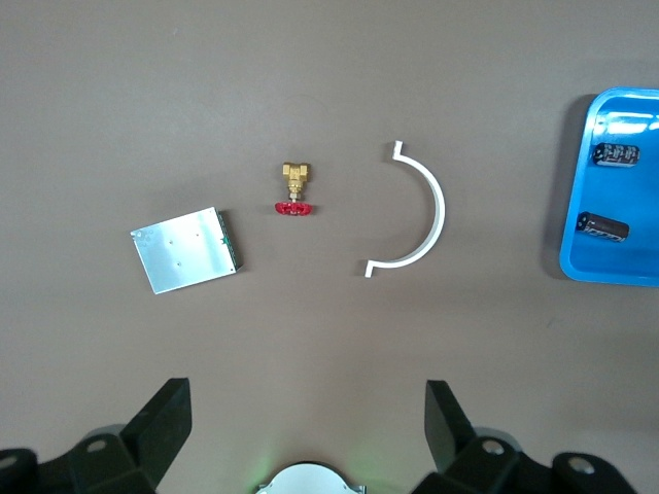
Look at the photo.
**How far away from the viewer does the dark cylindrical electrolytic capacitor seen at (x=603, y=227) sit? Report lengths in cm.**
55.4 centimeters

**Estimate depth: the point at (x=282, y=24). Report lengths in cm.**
54.2 centimeters

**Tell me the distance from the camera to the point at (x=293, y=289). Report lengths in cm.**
61.8 centimeters

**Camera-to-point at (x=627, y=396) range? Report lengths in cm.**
63.8 centimeters

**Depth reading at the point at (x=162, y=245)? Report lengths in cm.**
57.1 centimeters

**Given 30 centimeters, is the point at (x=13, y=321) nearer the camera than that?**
no

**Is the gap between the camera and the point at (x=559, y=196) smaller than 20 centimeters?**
no

